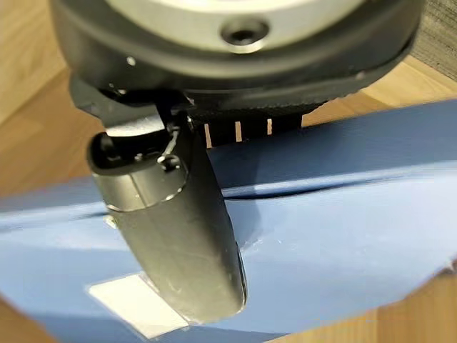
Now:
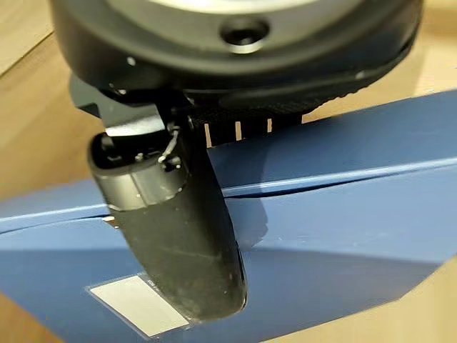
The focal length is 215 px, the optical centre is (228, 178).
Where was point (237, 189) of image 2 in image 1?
moved
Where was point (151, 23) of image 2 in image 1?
on the gripper
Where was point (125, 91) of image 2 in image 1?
on the gripper
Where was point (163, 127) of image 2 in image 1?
on the gripper
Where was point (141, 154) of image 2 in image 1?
on the gripper
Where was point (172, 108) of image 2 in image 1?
on the gripper
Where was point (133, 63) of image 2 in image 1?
on the gripper
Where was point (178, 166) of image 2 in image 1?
on the gripper
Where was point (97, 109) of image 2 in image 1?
on the gripper
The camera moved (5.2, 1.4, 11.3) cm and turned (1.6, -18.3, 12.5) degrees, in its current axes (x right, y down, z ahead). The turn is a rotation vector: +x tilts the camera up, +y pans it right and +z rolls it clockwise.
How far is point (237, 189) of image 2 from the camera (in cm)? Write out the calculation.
Match in image 1: it moved, so can't triangulate
Depth by eye ≈ 8.3 cm
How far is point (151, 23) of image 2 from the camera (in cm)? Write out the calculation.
Match in image 1: it moves with the camera, so can't triangulate
Depth by eye ≈ 4.0 cm
